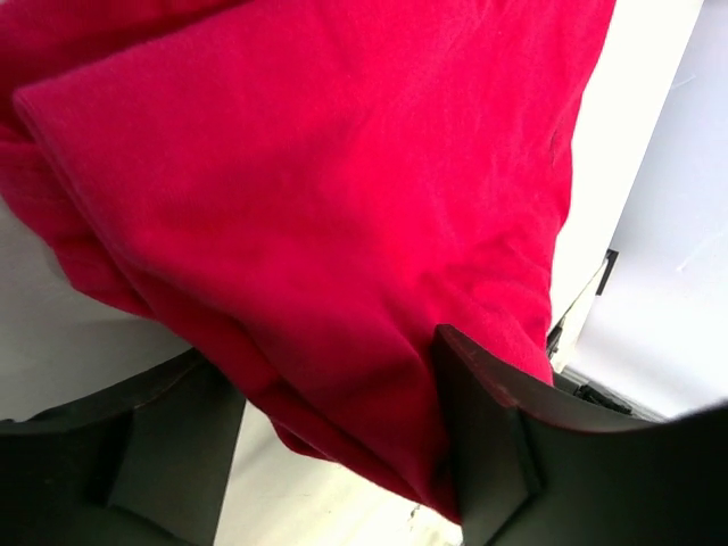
Of pixel (x=80, y=191) and pixel (x=383, y=46), the one sitting further away is pixel (x=383, y=46).
Comparing pixel (x=56, y=403) and pixel (x=424, y=172), the smaller distance from the camera belongs to pixel (x=56, y=403).
A straight line from pixel (x=56, y=403) to pixel (x=214, y=46) would be 9.0 centimeters long.
The camera sees pixel (x=234, y=145) at a depth of 9.2 centimeters.
The camera sees pixel (x=165, y=404) at a depth of 8.2 centimeters.
The z-distance from the camera to pixel (x=214, y=46) is 8.6 centimeters.
The vector from pixel (x=80, y=191) to pixel (x=424, y=172) has a length of 10.5 centimeters.
